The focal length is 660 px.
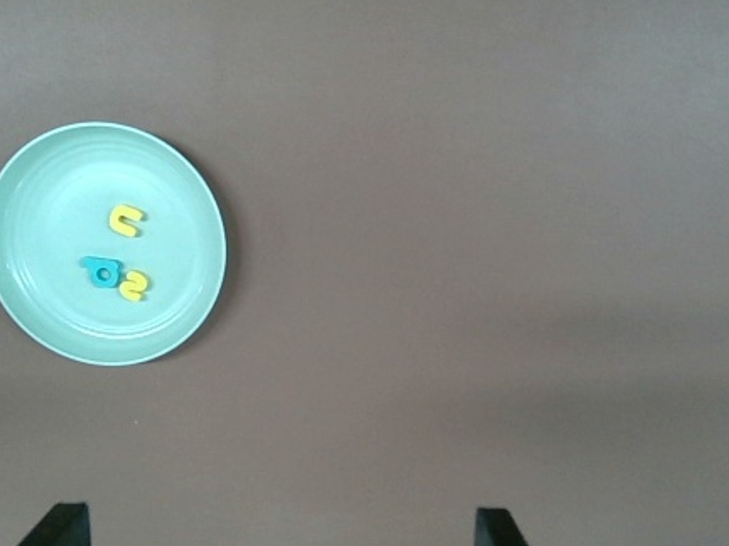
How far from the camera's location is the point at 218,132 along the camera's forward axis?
0.527 meters

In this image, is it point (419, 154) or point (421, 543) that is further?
point (421, 543)

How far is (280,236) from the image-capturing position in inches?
21.39

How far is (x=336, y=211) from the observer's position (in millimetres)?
541

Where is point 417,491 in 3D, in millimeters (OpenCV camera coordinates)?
(48, 197, 588)

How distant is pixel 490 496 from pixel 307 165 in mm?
335

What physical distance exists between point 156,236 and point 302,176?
0.132m

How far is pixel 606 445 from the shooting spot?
585 mm

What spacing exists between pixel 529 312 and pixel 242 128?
0.284m

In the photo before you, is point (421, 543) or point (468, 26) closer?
point (468, 26)

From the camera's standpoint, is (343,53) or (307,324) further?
(307,324)

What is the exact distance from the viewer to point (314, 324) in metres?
0.558

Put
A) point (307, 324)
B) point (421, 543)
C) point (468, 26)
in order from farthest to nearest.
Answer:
point (421, 543), point (307, 324), point (468, 26)

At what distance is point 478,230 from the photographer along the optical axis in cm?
54.8

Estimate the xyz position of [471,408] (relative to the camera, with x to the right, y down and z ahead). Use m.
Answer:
(0.093, 0.119, 0.576)

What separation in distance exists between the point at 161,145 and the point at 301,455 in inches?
11.50

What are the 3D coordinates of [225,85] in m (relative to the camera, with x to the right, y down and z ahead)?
(-0.112, -0.151, 0.520)

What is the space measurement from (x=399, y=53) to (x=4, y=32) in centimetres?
31.5

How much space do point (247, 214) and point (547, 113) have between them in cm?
25.7

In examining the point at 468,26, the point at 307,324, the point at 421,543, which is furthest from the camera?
the point at 421,543

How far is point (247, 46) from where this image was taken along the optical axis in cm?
51.5

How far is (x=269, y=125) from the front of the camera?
1.729ft

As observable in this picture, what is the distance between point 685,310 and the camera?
566mm
